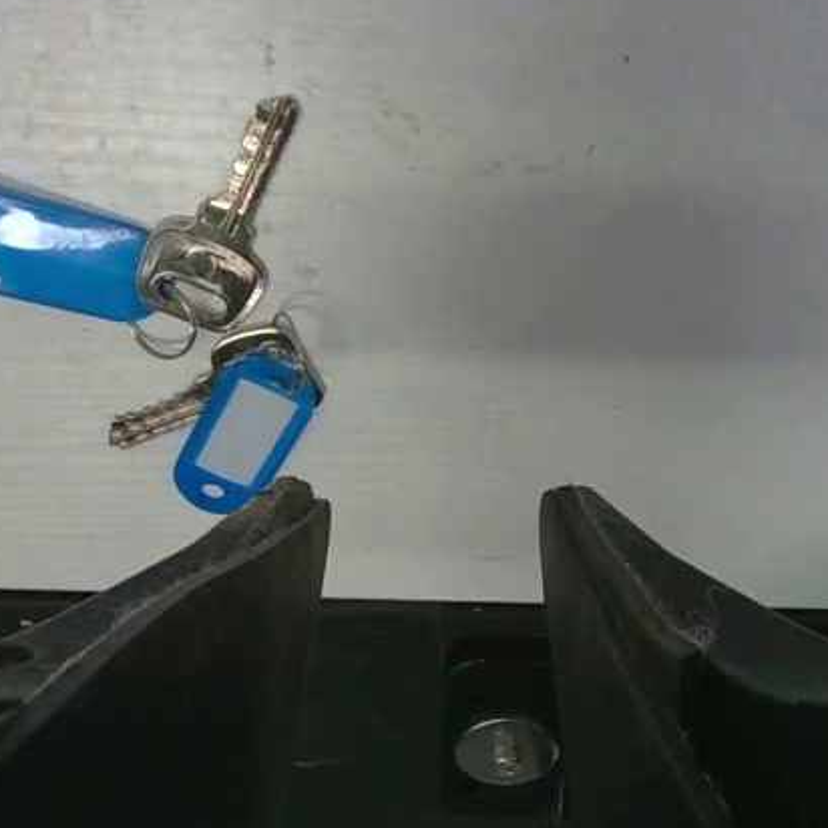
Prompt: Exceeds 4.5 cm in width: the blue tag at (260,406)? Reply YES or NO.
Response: NO

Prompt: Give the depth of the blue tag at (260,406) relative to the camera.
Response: 0.199 m

